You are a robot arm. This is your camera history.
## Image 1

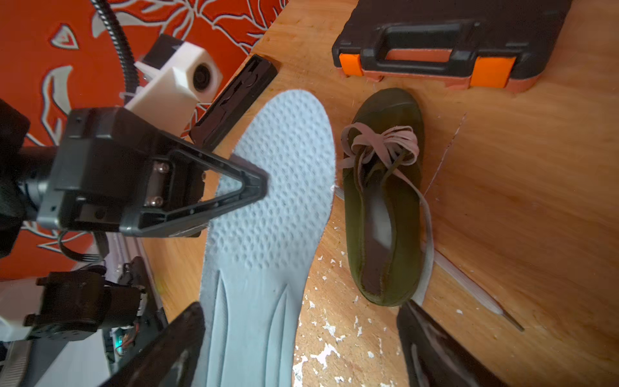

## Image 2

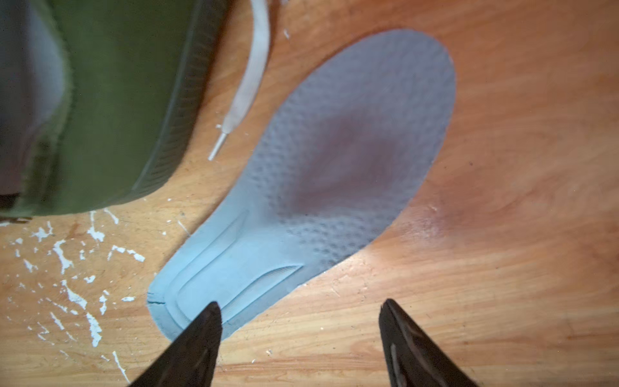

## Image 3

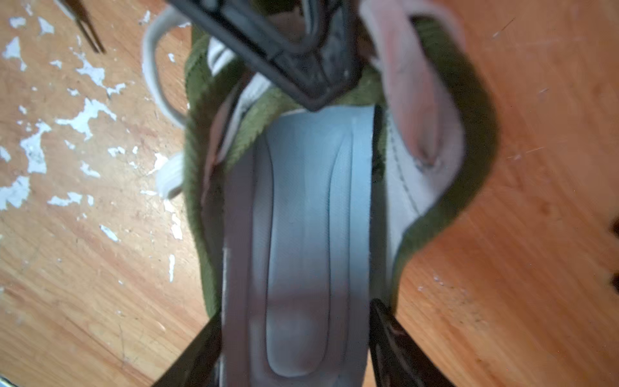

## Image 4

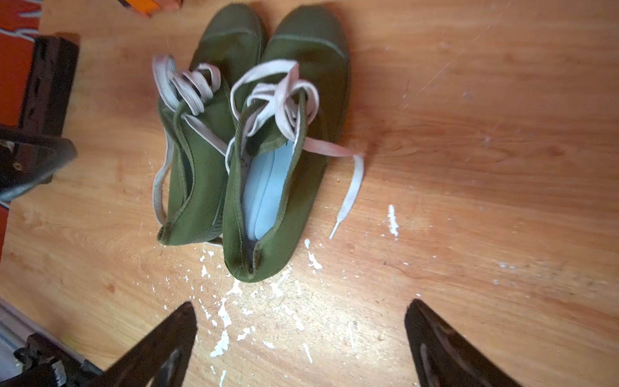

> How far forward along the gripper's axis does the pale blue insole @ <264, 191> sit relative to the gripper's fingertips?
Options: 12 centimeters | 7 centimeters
12 centimeters
